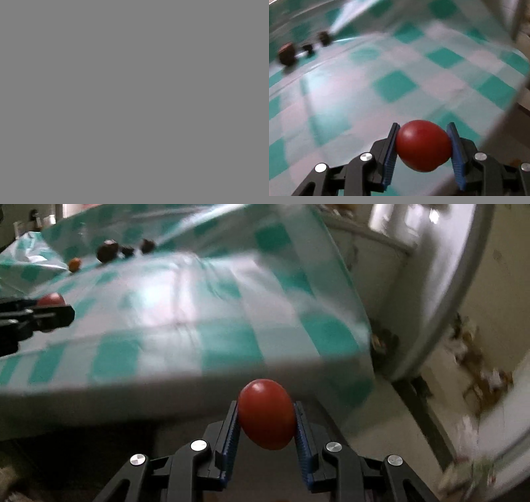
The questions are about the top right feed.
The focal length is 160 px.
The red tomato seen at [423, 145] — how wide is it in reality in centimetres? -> 3.4 centimeters
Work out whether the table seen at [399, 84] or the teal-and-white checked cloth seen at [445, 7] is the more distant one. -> The teal-and-white checked cloth
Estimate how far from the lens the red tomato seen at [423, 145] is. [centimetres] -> 9.0 centimeters
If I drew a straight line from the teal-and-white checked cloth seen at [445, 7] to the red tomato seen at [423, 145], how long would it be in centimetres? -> 34.4 centimeters
